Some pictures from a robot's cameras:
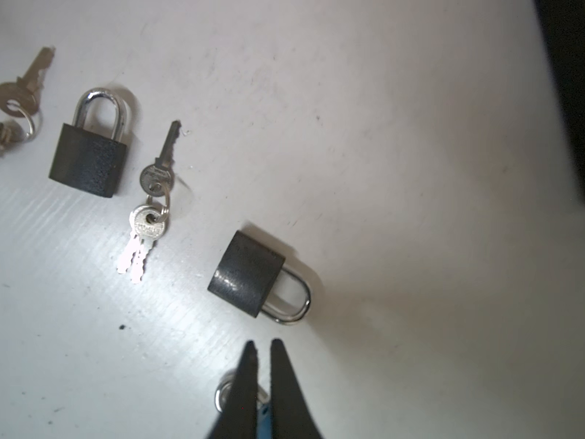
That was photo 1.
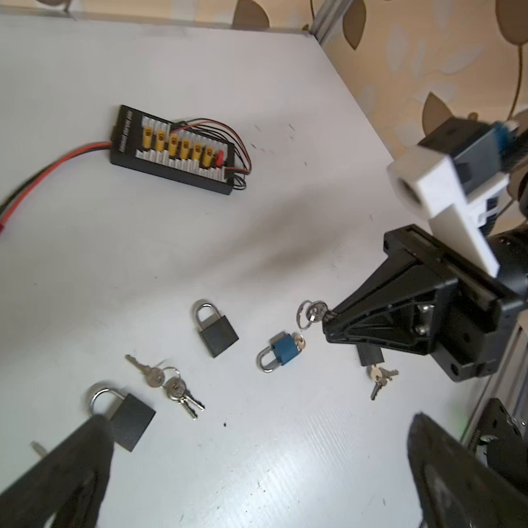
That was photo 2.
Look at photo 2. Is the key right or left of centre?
Left
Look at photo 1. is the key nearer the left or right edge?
Left
